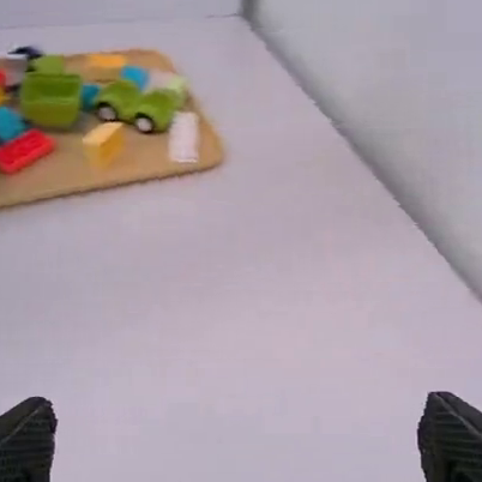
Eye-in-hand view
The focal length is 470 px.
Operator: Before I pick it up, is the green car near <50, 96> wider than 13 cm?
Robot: Nope
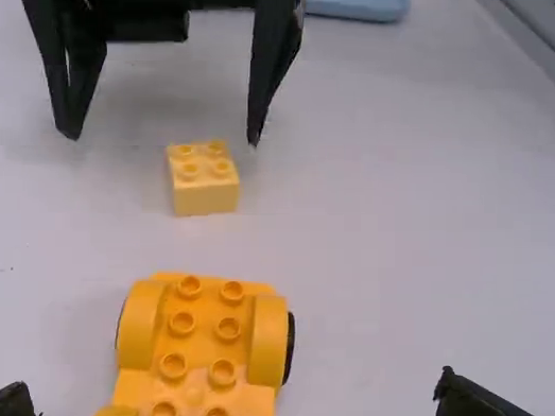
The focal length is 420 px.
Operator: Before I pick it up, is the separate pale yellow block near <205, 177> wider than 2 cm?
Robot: Yep
